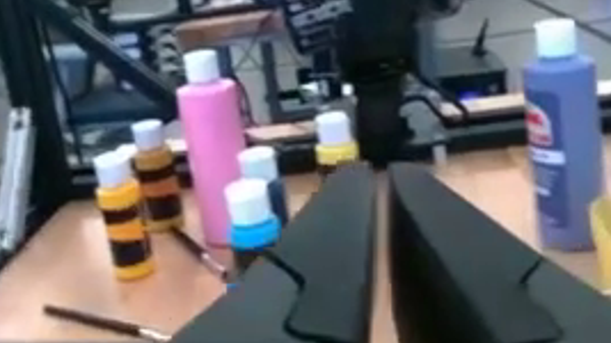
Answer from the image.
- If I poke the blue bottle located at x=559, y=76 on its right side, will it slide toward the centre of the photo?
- yes
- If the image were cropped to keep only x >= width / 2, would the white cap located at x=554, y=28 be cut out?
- no
